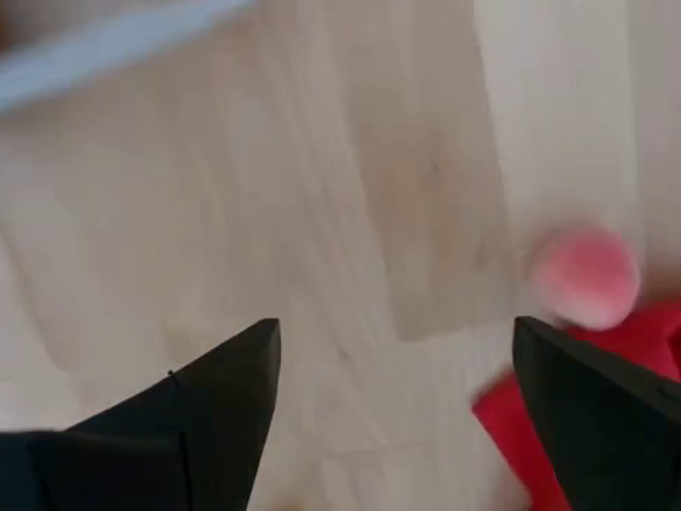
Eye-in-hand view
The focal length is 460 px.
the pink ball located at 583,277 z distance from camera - 0.147 meters
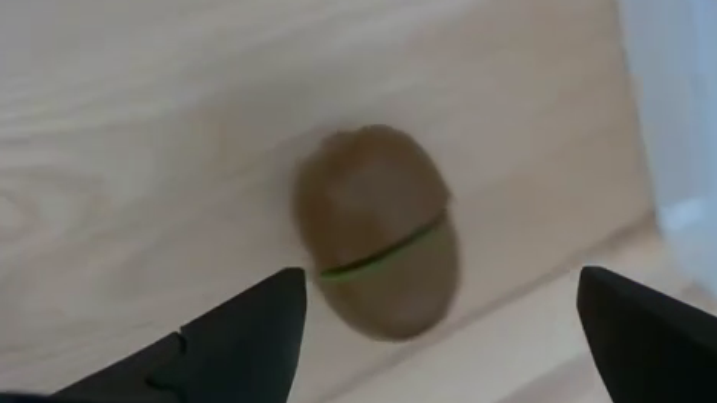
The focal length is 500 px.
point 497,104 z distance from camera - 0.188 meters
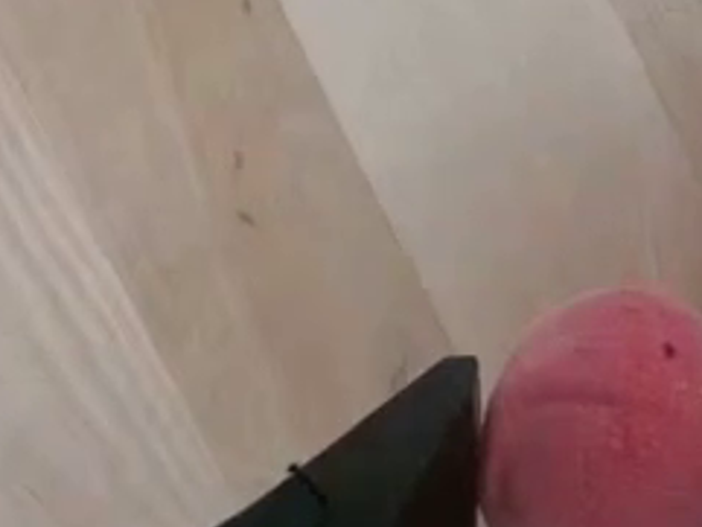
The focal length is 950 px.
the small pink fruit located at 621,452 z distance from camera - 0.093 meters
